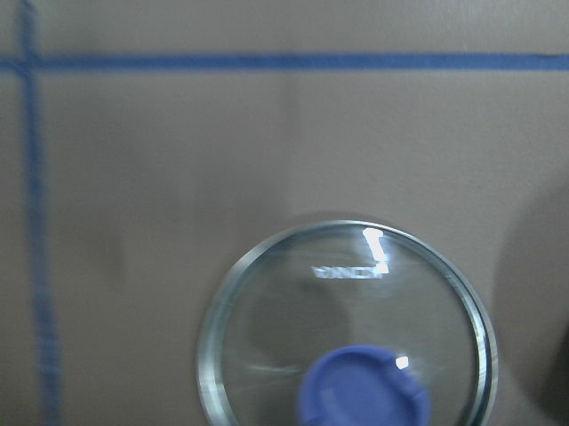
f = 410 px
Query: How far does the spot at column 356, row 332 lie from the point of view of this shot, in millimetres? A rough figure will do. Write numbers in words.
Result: two hundred forty-five millimetres
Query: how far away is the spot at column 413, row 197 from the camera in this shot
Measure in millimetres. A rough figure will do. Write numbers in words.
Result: two hundred forty-four millimetres
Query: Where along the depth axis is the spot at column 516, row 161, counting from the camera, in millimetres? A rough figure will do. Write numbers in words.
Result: two hundred forty-three millimetres
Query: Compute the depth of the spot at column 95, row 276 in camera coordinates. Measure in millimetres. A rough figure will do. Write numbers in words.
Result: two hundred forty-six millimetres
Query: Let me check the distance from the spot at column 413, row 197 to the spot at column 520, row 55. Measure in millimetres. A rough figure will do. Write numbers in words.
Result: one hundred three millimetres
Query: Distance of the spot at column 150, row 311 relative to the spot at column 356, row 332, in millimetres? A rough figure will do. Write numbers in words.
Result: one hundred twenty-three millimetres
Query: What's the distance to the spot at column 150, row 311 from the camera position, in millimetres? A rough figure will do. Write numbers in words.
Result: two hundred forty-seven millimetres
